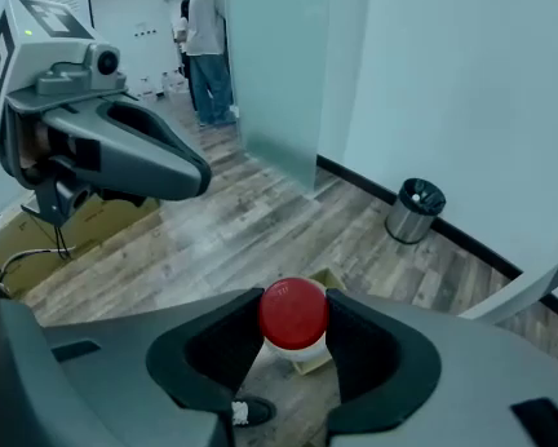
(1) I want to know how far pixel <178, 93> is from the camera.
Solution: 347.2 cm
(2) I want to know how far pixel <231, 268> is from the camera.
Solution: 95.7 cm
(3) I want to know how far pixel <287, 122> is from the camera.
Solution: 106.3 cm
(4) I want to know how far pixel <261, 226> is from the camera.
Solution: 111.4 cm
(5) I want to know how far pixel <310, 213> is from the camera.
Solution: 115.8 cm
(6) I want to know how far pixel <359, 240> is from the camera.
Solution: 101.3 cm
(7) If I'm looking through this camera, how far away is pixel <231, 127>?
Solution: 203.3 cm
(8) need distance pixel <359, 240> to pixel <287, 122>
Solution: 81.2 cm
